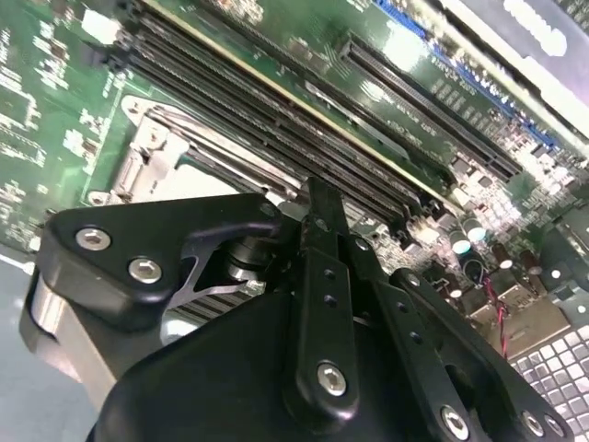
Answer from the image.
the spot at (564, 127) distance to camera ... 76 millimetres
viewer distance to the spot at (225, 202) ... 108 millimetres
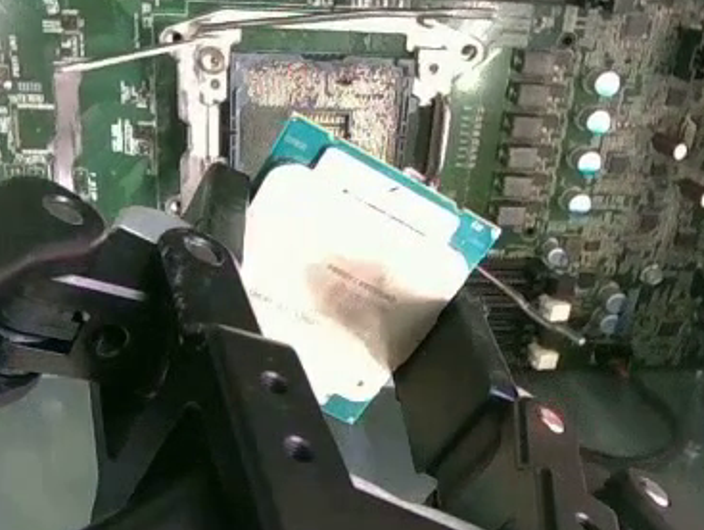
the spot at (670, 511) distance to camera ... 116 millimetres
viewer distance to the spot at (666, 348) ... 316 millimetres
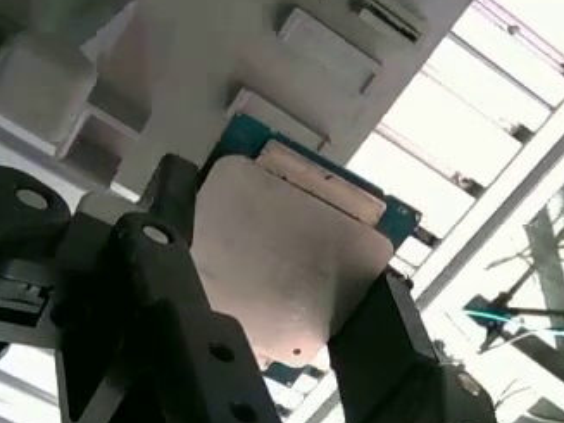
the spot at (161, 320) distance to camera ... 90 millimetres
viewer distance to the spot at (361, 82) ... 364 millimetres
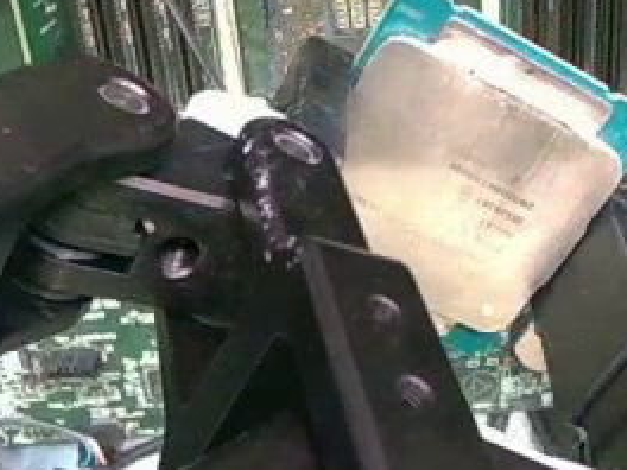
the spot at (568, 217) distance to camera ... 145 millimetres
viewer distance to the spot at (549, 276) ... 152 millimetres
